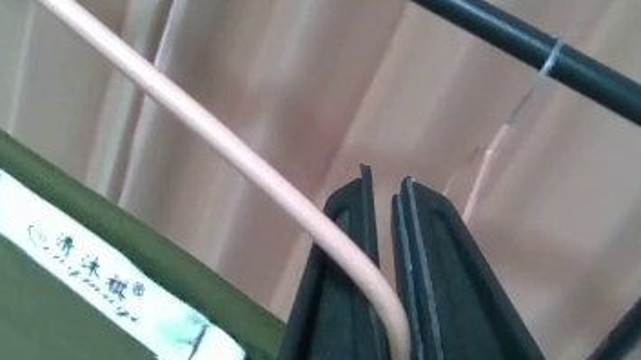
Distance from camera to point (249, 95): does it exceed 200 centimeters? no
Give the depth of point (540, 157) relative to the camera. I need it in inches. I'd say 27.0 inches.
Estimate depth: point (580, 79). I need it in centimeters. It's roughly 34.8 centimeters from the lens.
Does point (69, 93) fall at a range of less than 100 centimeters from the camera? yes
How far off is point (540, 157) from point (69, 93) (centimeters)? About 64.3 centimeters, straight-line.
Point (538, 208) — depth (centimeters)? Close to 70.9 centimeters.
